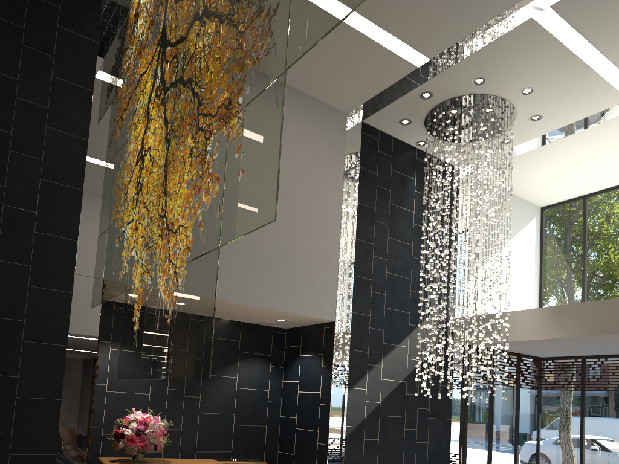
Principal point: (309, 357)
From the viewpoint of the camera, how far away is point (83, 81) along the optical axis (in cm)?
561

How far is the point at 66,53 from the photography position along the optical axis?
552cm

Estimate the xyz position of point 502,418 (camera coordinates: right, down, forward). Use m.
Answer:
(3.59, 1.15, 9.73)

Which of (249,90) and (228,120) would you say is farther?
(228,120)

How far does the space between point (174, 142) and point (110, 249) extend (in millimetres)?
1193

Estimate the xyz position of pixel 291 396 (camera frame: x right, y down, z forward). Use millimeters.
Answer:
(-291, 624, 8229)

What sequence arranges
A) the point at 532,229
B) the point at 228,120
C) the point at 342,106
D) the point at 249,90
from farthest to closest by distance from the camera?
the point at 532,229 → the point at 342,106 → the point at 228,120 → the point at 249,90

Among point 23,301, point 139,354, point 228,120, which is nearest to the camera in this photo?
point 228,120

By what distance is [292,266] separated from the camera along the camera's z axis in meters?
7.10

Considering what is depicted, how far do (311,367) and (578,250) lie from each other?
239 inches

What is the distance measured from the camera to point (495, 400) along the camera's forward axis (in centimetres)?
964

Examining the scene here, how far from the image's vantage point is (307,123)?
735cm

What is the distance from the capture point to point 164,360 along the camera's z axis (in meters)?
2.62

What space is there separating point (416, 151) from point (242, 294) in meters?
4.22

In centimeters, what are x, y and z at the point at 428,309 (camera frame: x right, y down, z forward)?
(165, -66, 723)

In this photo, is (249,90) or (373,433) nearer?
(249,90)

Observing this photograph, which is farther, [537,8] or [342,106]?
[342,106]

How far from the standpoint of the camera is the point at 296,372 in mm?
8174

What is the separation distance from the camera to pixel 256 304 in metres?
6.75

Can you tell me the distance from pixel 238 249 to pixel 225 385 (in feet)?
7.27

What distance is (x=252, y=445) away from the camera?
8.10 meters

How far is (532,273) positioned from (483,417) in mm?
3302

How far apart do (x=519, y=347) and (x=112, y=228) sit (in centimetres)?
738
